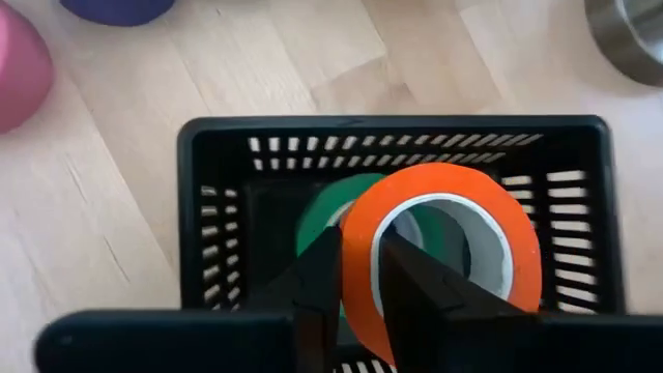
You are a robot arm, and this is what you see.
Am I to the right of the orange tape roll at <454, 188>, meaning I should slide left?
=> nope
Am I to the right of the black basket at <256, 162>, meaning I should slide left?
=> yep
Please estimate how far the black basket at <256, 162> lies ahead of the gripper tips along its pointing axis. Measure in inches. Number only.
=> 1.4
